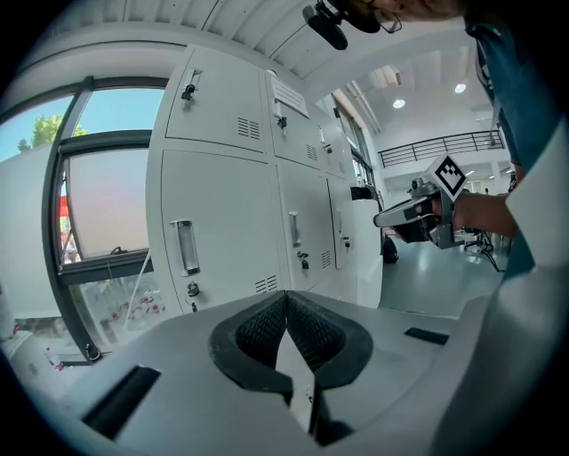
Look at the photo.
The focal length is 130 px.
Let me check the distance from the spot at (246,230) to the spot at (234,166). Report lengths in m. 0.161 m
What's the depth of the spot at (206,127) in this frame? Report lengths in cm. 25.7 cm
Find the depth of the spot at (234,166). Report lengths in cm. 30.6 cm
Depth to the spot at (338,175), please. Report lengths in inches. 27.2 in
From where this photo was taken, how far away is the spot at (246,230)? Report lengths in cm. 32.4 cm
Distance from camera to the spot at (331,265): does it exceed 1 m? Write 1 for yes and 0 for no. 0
